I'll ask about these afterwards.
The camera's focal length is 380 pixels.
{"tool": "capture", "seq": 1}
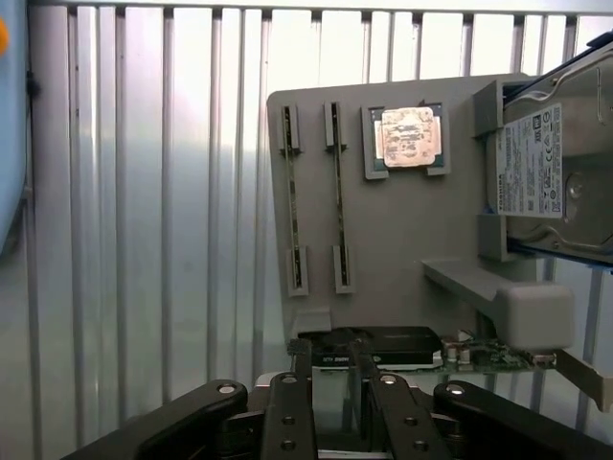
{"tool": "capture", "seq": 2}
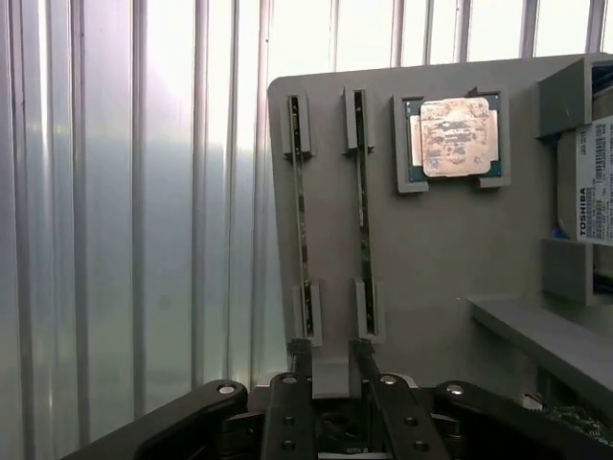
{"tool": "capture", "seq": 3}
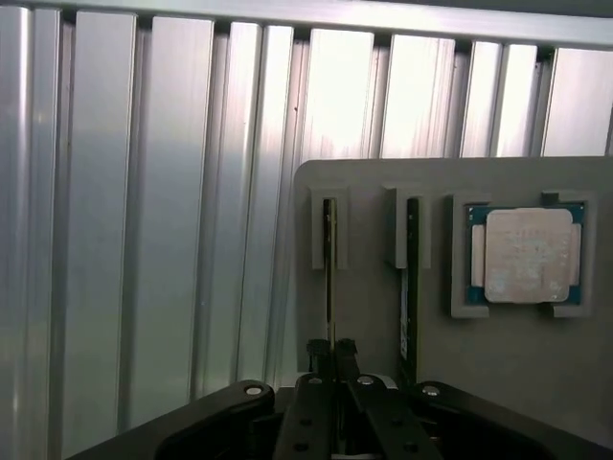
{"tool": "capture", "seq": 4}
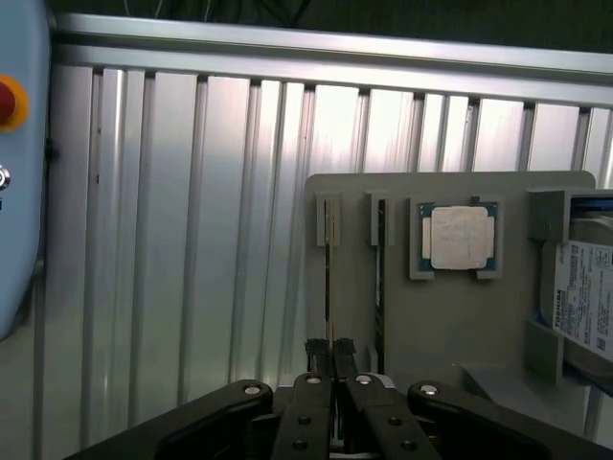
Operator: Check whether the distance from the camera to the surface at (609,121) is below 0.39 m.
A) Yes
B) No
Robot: A)
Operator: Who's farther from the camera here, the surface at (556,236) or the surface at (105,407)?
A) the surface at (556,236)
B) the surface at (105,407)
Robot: B)
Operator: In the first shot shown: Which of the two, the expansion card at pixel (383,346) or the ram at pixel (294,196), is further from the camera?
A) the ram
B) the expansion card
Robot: A)
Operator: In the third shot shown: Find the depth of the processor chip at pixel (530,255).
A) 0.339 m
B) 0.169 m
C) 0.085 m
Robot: B)
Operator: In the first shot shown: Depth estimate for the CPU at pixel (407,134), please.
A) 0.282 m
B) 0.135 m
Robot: A)
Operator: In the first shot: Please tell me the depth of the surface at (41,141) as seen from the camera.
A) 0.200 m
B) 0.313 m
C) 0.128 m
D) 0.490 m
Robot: B)
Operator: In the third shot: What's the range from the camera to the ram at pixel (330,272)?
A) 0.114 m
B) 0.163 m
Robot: B)
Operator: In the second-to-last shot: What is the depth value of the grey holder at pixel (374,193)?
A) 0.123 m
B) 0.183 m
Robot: B)
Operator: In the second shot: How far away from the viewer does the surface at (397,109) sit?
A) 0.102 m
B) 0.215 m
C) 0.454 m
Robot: B)
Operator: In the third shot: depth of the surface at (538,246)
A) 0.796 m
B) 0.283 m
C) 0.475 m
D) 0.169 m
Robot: D)
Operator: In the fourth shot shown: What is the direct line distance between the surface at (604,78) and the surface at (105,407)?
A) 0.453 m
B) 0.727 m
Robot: A)
